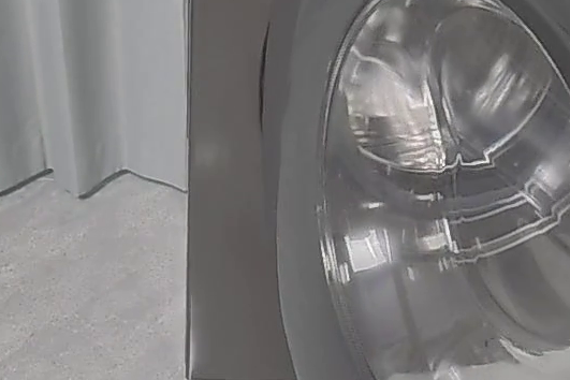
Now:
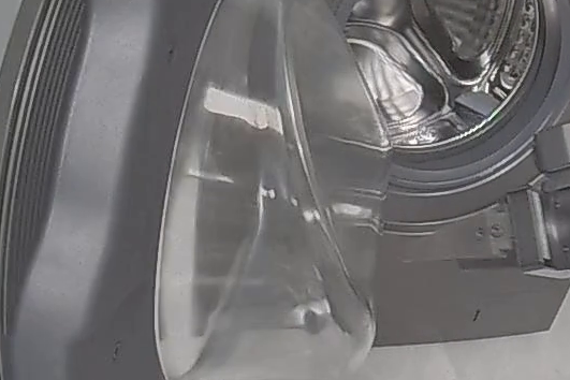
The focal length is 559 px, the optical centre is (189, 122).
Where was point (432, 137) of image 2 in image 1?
[447, 158]
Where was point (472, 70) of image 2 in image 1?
[489, 84]
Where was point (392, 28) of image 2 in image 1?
[403, 39]
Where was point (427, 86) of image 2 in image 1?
[440, 100]
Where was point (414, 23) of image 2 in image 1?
[427, 33]
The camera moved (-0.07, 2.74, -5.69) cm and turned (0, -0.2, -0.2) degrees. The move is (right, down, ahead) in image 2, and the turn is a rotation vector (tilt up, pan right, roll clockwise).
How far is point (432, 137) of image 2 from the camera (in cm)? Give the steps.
In image 1: (447, 158)
Lens distortion: too large to triangulate
Depth: about 74.5 cm
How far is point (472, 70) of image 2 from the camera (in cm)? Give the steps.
In image 1: (489, 84)
Lens distortion: too large to triangulate
Depth: about 79.4 cm
